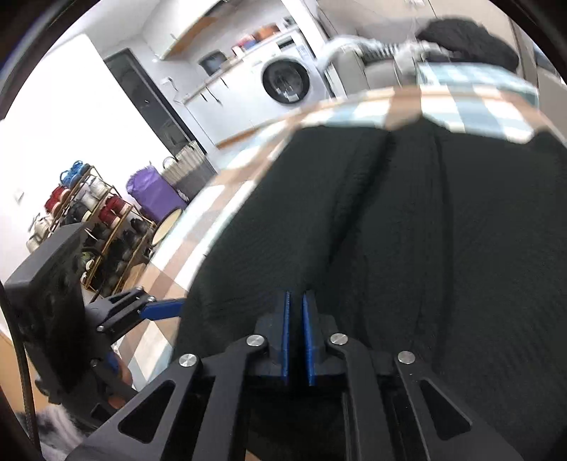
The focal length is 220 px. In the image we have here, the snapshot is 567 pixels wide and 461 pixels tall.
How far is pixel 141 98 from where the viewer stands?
7.742 feet

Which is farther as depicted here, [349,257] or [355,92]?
[355,92]

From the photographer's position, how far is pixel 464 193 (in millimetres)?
139

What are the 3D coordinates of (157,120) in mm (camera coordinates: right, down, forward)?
(-2360, -2175, 2798)

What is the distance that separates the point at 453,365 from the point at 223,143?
366.6 centimetres

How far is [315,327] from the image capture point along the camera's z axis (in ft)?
0.280

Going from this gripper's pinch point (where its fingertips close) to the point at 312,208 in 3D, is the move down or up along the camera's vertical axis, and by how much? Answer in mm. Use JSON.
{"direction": "up", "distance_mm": 68}

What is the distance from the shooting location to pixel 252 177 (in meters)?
0.345

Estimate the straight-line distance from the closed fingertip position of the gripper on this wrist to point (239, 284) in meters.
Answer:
0.053

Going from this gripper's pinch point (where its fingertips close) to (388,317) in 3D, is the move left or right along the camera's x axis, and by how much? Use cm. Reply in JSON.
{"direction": "right", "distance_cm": 5.7}

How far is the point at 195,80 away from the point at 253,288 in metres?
4.016

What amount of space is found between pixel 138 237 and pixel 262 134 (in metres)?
1.443

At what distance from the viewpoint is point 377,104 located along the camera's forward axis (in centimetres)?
35.8

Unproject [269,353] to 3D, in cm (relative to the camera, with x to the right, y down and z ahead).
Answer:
(-0.8, 3.9, 7.3)

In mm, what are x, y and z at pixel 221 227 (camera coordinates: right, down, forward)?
(-96, -25, 283)

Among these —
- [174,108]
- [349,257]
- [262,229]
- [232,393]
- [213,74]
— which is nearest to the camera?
[232,393]

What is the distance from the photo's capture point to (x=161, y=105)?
2554mm

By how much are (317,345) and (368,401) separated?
0.099 feet

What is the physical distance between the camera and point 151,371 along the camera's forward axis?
7.16 inches

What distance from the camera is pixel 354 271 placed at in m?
0.148

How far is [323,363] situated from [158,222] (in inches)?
73.32

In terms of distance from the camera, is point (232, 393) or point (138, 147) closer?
point (232, 393)

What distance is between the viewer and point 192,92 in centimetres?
248.7

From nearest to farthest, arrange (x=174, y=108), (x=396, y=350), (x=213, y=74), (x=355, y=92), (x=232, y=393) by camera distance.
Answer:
(x=232, y=393) → (x=396, y=350) → (x=355, y=92) → (x=213, y=74) → (x=174, y=108)

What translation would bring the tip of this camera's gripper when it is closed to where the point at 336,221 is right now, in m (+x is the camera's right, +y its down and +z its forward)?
(0.033, -0.055, 0.038)

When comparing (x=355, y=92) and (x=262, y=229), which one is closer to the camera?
(x=262, y=229)

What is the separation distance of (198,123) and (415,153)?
3.811m
